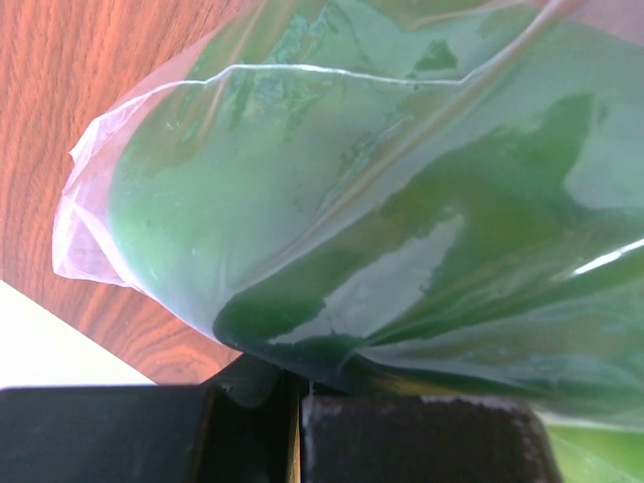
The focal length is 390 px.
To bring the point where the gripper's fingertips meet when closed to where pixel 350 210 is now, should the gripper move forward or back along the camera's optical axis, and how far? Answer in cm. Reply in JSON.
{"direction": "back", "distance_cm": 8.1}

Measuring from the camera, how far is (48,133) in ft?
0.536

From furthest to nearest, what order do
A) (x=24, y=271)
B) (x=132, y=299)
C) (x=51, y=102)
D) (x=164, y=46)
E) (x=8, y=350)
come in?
(x=8, y=350) → (x=24, y=271) → (x=132, y=299) → (x=51, y=102) → (x=164, y=46)

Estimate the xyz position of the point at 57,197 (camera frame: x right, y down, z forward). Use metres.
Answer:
(-0.133, -0.023, 0.191)

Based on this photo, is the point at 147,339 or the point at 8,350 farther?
the point at 8,350

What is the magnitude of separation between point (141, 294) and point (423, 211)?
209 mm

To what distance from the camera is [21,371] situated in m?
0.293

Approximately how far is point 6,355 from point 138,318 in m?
0.134

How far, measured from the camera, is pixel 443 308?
0.201 ft

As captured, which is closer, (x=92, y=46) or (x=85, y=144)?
(x=92, y=46)

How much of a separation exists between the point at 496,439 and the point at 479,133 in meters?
0.046

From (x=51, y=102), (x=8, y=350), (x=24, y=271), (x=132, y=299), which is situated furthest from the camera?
(x=8, y=350)

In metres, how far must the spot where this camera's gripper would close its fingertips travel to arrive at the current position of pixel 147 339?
0.167

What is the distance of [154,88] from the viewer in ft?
0.387

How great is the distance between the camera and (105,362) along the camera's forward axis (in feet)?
1.042

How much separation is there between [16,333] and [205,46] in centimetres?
31.0

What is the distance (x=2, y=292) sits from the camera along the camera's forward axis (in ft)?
0.960

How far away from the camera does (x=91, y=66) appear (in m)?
0.134

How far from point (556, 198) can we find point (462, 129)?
0.058 feet

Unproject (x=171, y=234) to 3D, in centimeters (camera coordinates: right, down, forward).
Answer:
(-3.1, -0.2, 7.8)

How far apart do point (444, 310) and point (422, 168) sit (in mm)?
23

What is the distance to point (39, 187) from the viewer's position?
0.628ft

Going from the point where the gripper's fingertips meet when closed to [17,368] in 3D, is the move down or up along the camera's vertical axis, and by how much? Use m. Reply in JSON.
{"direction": "down", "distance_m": 0.069}

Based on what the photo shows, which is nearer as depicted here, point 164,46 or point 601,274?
point 601,274

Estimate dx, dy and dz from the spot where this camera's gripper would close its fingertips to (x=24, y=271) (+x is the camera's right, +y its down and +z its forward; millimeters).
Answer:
(-194, -7, 110)

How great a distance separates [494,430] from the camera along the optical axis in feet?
0.104

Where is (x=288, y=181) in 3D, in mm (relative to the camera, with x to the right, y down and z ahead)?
(-7, -12, 72)
